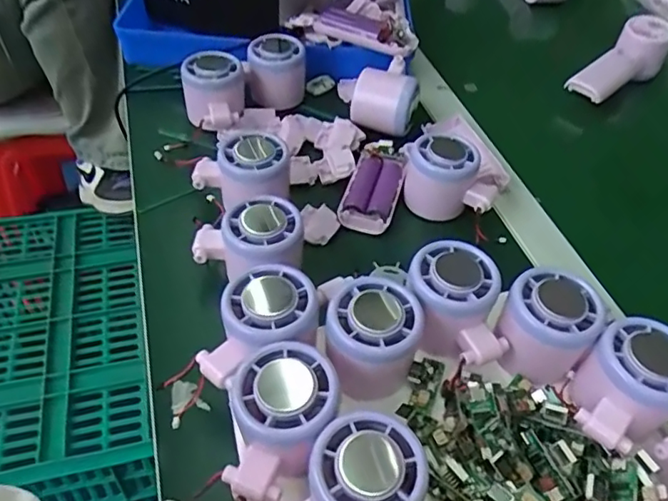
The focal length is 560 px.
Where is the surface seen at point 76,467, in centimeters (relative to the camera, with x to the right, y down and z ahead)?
(-29.6, 25.0, 64.8)

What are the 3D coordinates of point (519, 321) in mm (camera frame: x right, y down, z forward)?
(113, 43, 344)

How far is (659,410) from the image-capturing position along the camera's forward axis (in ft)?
1.006

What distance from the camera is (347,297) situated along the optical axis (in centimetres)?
33.0

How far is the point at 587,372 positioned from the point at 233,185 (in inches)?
11.06

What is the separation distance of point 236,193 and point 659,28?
1.684ft

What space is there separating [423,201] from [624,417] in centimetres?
22.4

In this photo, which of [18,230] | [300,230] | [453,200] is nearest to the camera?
[300,230]

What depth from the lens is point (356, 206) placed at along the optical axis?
17.85 inches

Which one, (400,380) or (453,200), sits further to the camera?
(453,200)

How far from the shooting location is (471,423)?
0.320m

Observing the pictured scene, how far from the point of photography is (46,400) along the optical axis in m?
0.696

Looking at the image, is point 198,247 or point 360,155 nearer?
point 198,247

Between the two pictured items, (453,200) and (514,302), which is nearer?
(514,302)

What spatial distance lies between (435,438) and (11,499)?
21.7 centimetres

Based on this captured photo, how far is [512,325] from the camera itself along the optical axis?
1.145 ft

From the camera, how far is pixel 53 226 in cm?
86.0

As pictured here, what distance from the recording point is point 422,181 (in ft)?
1.495

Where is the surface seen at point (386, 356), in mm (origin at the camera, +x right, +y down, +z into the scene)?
(29, 59, 312)

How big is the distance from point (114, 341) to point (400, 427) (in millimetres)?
599

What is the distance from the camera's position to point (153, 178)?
1.538 feet

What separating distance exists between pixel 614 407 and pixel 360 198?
0.244 m

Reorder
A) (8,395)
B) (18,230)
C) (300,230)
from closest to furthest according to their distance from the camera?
(300,230), (8,395), (18,230)
